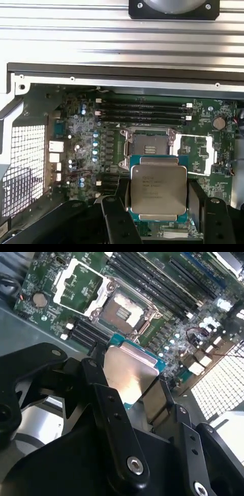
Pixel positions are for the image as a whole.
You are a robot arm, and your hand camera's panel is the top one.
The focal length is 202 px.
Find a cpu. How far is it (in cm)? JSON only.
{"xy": [157, 189], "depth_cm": 15.4}
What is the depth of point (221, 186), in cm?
34.4
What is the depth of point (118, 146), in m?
0.343
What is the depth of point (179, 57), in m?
0.190
